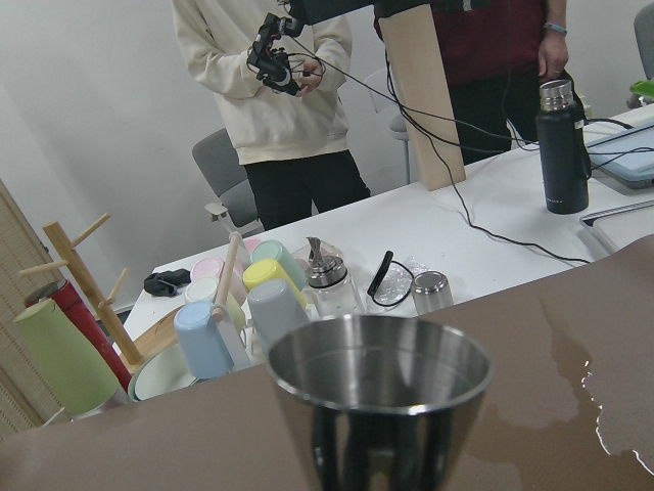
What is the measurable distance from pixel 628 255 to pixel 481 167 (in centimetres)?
66.7

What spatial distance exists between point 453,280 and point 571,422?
0.413 m

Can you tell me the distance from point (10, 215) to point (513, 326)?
156.7 cm

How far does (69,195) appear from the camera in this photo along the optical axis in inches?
89.40

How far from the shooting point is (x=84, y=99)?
2.122m

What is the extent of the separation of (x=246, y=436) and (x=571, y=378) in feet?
1.002

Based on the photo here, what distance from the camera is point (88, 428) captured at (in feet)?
1.817

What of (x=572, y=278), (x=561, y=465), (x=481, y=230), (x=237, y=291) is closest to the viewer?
(x=561, y=465)

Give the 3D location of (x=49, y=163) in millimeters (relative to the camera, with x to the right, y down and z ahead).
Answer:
(-1288, -394, 2198)

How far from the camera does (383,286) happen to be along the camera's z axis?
2.633 feet

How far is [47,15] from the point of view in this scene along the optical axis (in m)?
1.972

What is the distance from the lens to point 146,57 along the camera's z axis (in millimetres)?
2097

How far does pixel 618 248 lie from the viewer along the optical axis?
2.162ft

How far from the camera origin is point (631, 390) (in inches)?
15.11

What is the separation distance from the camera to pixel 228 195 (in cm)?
208.5

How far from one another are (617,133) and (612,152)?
0.553 ft

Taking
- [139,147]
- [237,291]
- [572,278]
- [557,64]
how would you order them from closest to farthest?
[572,278]
[237,291]
[557,64]
[139,147]

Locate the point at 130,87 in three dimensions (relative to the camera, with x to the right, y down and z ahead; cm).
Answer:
(-88.5, -72.1, 213.1)

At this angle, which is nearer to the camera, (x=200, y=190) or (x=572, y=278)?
(x=572, y=278)

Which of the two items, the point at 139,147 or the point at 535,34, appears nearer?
the point at 535,34

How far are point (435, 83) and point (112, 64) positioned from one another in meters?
1.649

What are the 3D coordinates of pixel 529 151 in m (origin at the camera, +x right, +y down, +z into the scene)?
(0.490, -0.233, 1.152)

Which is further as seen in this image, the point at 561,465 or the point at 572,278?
the point at 572,278
